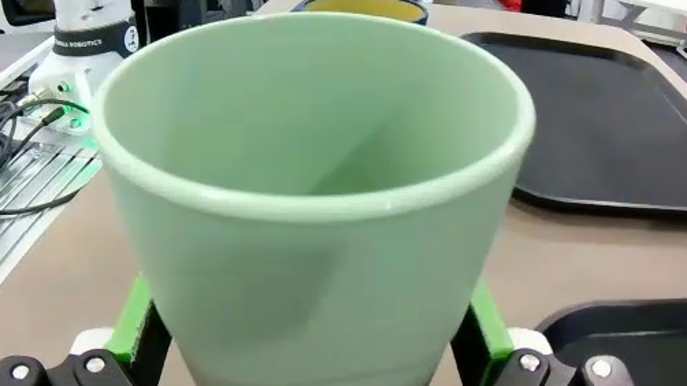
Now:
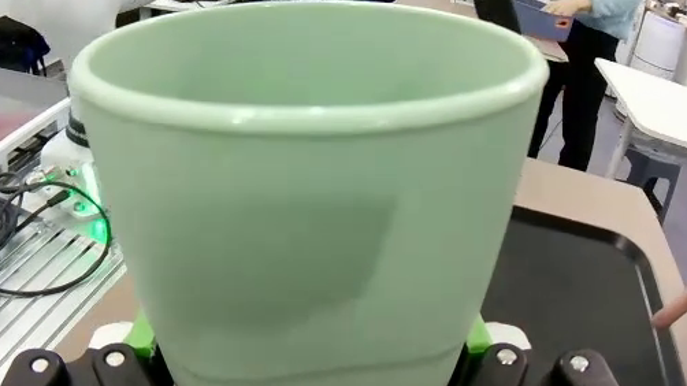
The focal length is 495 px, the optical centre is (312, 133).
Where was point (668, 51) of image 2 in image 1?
out of view
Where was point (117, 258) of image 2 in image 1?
hidden
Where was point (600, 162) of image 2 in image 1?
hidden
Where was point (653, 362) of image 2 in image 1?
out of view
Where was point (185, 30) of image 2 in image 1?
moved
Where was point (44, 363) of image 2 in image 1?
on the gripper
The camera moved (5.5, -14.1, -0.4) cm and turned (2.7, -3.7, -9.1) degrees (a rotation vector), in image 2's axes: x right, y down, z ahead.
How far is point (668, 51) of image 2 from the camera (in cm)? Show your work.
Same point in image 1: out of view, so can't triangulate
Depth by eye ≈ 294.4 cm
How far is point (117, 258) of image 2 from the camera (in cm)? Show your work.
Same point in image 1: hidden, so can't triangulate
Depth by eye ≈ 61.8 cm
